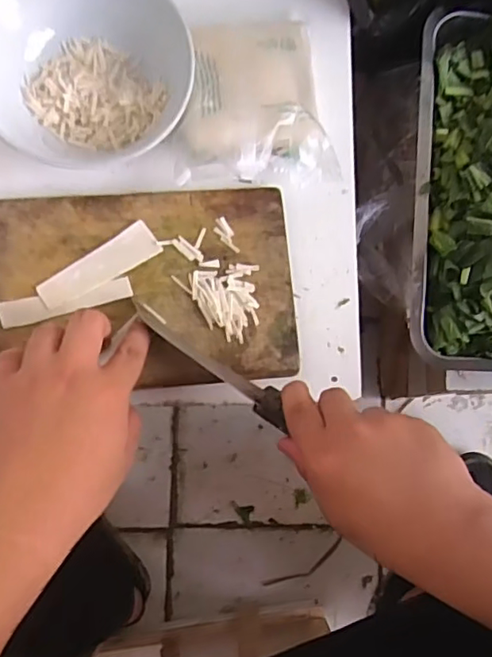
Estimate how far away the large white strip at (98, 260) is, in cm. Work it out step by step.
Endpoints: (43, 304), (152, 233)
Real span: about 10.0 cm
Span in the image = sqrt((152 - 43)^2 + (304 - 233)^2) = 130 px
Focal length: about 570 px
Depth = focal length * real span / span in the image = 570 * 10.0 / 130 = 43.8 cm
